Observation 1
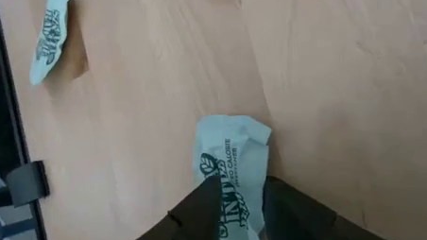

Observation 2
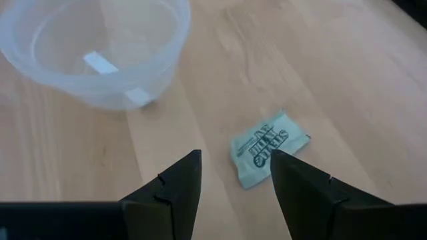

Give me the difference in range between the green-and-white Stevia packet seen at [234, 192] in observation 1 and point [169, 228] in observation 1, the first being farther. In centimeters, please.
How much farther the green-and-white Stevia packet seen at [234, 192] in observation 1 is than point [169, 228] in observation 1 from the camera: 2.6 centimetres.
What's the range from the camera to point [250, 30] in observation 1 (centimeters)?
Point [250, 30] in observation 1 appears at a camera distance of 8.4 centimetres.
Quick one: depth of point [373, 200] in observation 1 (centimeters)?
The image puts point [373, 200] in observation 1 at a depth of 7.7 centimetres.
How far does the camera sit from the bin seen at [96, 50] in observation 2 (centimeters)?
The bin seen at [96, 50] in observation 2 has a depth from the camera of 18.3 centimetres.
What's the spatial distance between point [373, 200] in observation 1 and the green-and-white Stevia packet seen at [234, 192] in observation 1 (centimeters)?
The straight-line distance between point [373, 200] in observation 1 and the green-and-white Stevia packet seen at [234, 192] in observation 1 is 3.7 centimetres.
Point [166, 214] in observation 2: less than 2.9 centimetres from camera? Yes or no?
no
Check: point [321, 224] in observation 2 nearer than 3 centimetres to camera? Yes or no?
no
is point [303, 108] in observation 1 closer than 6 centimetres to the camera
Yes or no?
no
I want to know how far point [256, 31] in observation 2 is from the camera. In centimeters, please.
Along the camera's viewing axis, point [256, 31] in observation 2 is 20.4 centimetres out.
